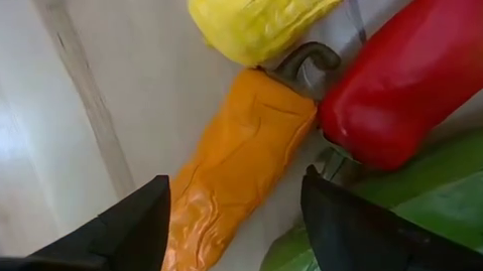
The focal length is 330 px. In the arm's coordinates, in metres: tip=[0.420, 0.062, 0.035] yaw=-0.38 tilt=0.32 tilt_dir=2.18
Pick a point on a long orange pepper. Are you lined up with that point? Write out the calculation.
Long orange pepper: at (234, 165)
Going straight down, the gripper lands at: (243, 178)
Error right in the picture: about -0.003 m
Error up in the picture: about 0.005 m
Picture right, in the arm's axes = (cos(yaw), sin(yaw)) = (cos(-0.38), sin(-0.38)) = (0.929, -0.371)
Picture up, in the arm's axes = (-sin(yaw), cos(yaw)) = (0.371, 0.929)
Move = error right * picture right + error up * picture up = -0.003 * (0.929, -0.371) + 0.005 * (0.371, 0.929) = (-0.001, 0.006) m
Target = tip + move = (0.420, 0.062) + (-0.001, 0.006) = (0.419, 0.068) m
Distance to move = sqrt((-0.001)^2 + 0.006^2) = 0.006 m
Lined up (within 0.02 m)? 0.006 < 0.02, so yes
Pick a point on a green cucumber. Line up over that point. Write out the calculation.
Green cucumber: at (467, 205)
Going straight down, the gripper lands at: (243, 178)
Error right in the picture: about 0.071 m
Error up in the picture: about -0.002 m
Picture right, in the arm's axes = (cos(yaw), sin(yaw)) = (cos(-0.38), sin(-0.38)) = (0.929, -0.371)
Picture up, in the arm's axes = (-sin(yaw), cos(yaw)) = (0.371, 0.929)
Move = error right * picture right + error up * picture up = 0.071 * (0.929, -0.371) + (-0.002) * (0.371, 0.929) = (0.065, -0.028) m
Target = tip + move = (0.420, 0.062) + (0.065, -0.028) = (0.485, 0.034) m
Distance to move = sqrt(0.065^2 + (-0.028)^2) = 0.071 m
Already lined up (within 0.02 m)? 0.071 >= 0.02, so no
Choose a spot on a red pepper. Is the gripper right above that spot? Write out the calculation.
Red pepper: at (428, 58)
Going straight down, the gripper lands at: (243, 178)
Error right in the picture: about 0.054 m
Error up in the picture: about 0.042 m
Picture right, in the arm's axes = (cos(yaw), sin(yaw)) = (cos(-0.38), sin(-0.38)) = (0.929, -0.371)
Picture up, in the arm's axes = (-sin(yaw), cos(yaw)) = (0.371, 0.929)
Move = error right * picture right + error up * picture up = 0.054 * (0.929, -0.371) + 0.042 * (0.371, 0.929) = (0.066, 0.019) m
Target = tip + move = (0.420, 0.062) + (0.066, 0.019) = (0.486, 0.081) m
Distance to move = sqrt(0.066^2 + 0.019^2) = 0.069 m
Lined up (within 0.02 m)? 0.069 >= 0.02, so no
